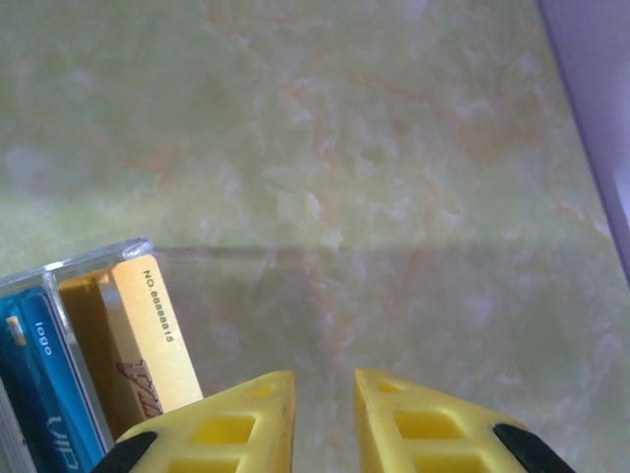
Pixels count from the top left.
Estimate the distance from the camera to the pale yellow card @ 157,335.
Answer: The pale yellow card @ 157,335 sits about 129 mm away.
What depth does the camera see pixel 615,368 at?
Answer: The depth is 260 mm.
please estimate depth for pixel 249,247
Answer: Depth: 196 mm.
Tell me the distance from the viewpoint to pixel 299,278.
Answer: I'd estimate 203 mm.
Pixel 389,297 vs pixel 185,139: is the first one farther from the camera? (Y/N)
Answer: Y.
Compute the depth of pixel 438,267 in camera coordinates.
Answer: It's roughly 225 mm from the lens.
